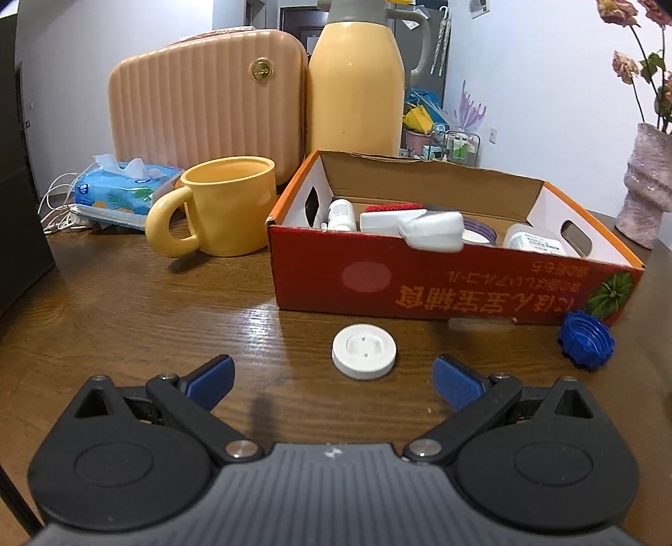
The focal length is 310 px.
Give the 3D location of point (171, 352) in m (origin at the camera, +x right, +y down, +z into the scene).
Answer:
(-0.111, 0.049, 0.191)

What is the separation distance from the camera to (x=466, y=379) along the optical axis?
10.6cm

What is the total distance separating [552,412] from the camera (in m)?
0.067

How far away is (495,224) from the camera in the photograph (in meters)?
0.377

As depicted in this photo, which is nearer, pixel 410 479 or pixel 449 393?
pixel 410 479

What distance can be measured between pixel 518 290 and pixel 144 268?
12.95 inches

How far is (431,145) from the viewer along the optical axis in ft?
6.638

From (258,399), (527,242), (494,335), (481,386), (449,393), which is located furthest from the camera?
(527,242)

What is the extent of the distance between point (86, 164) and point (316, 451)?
146.06 inches

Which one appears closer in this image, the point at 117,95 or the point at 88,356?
the point at 88,356

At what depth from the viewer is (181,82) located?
32.2 cm

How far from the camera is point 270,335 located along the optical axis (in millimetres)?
210

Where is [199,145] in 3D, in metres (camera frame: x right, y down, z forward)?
(-0.187, -0.187, 0.377)

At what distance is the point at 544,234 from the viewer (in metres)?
0.266

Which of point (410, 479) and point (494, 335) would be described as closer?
point (410, 479)

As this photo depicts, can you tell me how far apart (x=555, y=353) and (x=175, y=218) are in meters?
0.424

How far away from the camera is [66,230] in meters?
0.345

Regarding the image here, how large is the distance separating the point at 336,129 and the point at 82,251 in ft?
1.185

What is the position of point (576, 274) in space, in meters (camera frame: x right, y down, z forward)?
(0.182, -0.004, 0.185)

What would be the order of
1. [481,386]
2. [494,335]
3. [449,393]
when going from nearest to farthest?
[481,386] < [449,393] < [494,335]

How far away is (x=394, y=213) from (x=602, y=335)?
0.661ft

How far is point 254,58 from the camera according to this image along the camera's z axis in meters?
0.311

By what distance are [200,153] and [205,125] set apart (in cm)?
4.1
